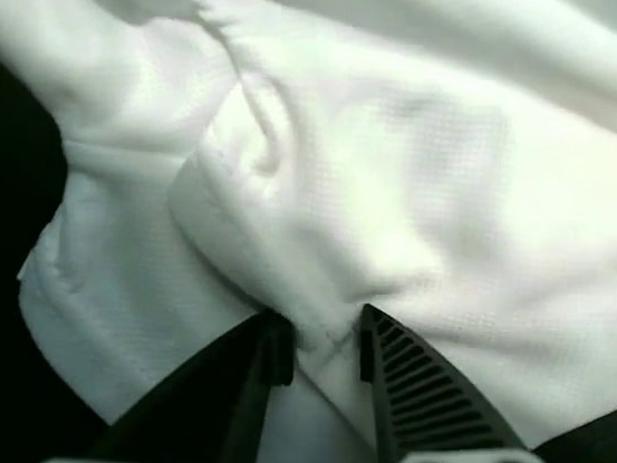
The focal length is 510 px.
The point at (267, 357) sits 13 cm from the camera.
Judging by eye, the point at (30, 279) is 14 cm from the camera.
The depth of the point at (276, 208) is 13 cm.
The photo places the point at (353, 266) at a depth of 13 cm.
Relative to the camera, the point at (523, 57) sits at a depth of 13 cm.
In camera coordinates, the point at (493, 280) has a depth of 14 cm.
